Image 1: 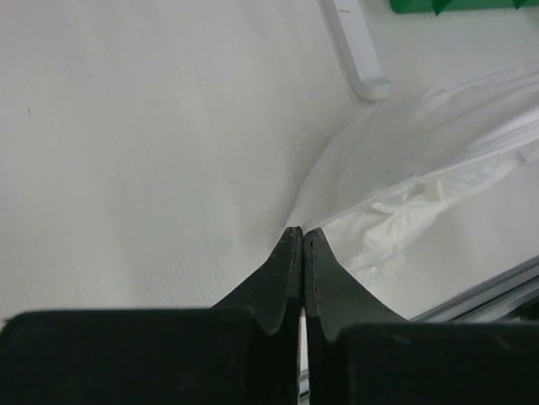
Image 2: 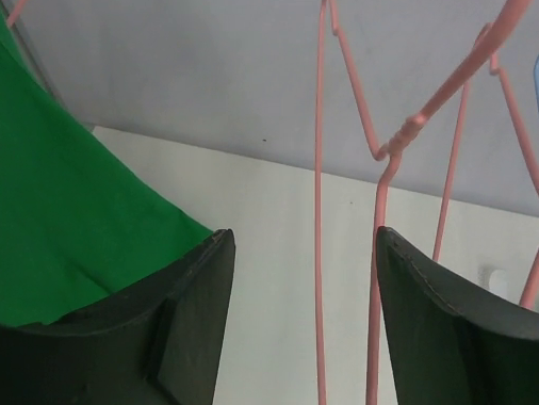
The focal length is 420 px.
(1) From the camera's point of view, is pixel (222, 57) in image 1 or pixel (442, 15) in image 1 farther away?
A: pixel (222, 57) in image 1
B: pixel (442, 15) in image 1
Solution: B
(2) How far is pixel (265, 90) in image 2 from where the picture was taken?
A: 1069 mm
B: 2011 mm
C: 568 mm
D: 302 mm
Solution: C
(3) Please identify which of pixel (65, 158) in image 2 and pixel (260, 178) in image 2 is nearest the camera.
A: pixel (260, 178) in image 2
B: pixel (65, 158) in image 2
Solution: B
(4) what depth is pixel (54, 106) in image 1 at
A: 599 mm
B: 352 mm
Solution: B
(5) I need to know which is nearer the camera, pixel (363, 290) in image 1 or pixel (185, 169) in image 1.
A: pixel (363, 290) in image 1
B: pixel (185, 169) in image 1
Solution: A
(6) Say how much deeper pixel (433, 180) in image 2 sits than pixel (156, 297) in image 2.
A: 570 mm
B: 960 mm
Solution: A
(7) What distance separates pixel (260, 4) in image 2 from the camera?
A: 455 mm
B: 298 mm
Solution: A
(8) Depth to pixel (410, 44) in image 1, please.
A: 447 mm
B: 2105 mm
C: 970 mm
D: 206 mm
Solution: A
